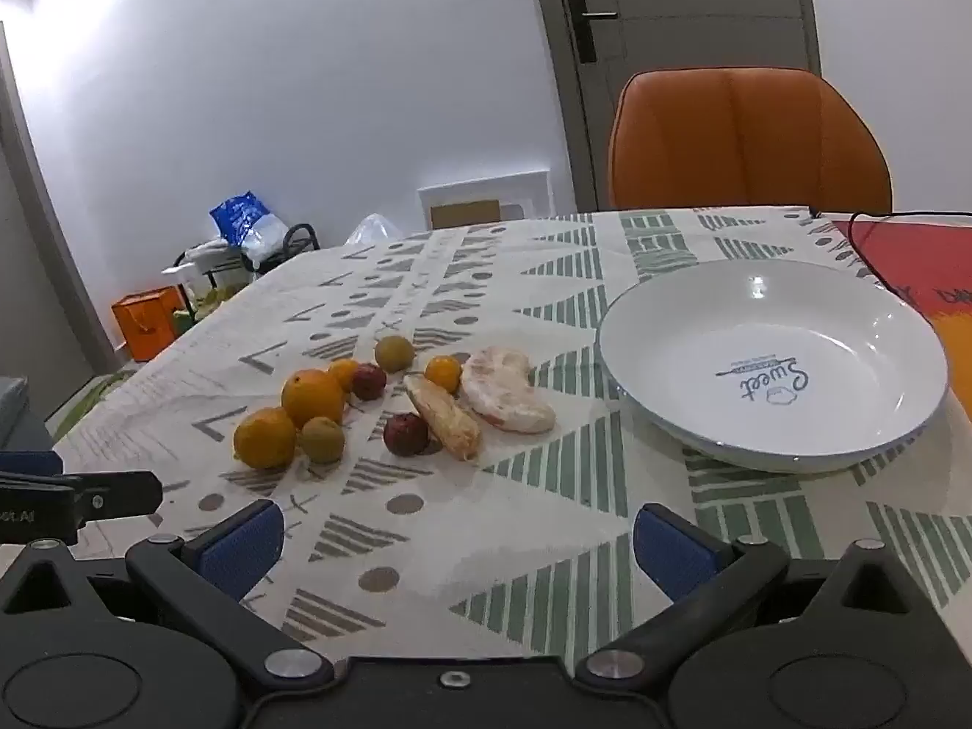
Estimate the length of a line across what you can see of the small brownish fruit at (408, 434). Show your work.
Physical span ≈ 2.6 cm
Opposite edges: (383, 434), (428, 434)
Apparent span = 428 - 383 = 45 px
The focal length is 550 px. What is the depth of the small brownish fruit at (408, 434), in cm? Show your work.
Depth = focal length * physical span / apparent span = 550 * 2.6 / 45 = 31.8 cm
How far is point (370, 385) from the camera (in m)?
0.359
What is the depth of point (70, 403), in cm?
227.9
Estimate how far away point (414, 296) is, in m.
0.492
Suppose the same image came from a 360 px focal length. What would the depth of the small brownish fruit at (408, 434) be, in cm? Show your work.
Depth = focal length * physical span / apparent span = 360 * 2.6 / 45 = 20.8 cm
